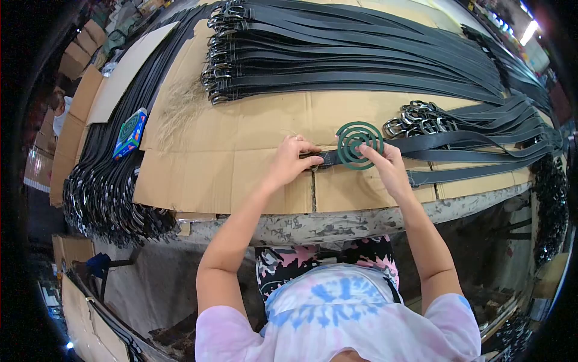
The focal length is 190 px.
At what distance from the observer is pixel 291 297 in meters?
0.323

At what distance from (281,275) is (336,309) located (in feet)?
0.678

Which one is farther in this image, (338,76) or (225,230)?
(338,76)

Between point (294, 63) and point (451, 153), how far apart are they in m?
0.471

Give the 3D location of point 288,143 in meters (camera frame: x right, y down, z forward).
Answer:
(-0.020, -0.065, 0.338)

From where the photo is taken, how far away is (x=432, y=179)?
0.361m

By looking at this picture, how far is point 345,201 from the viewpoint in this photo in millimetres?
372

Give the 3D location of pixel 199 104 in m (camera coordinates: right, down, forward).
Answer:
(-0.285, -0.210, 0.438)

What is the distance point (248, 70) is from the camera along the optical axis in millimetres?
410

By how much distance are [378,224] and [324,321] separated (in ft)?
0.734

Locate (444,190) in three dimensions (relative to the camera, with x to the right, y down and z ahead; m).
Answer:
(0.354, 0.028, 0.349)

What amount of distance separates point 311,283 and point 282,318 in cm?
11.4

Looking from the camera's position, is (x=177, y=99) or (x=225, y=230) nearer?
(x=225, y=230)

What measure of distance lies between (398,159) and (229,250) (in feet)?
1.100

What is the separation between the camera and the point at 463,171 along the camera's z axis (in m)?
0.370

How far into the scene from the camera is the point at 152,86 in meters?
0.458

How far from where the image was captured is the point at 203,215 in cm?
38.9

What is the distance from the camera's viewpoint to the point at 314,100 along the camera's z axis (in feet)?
1.475

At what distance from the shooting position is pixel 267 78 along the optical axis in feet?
1.379

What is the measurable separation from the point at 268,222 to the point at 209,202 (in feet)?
0.473
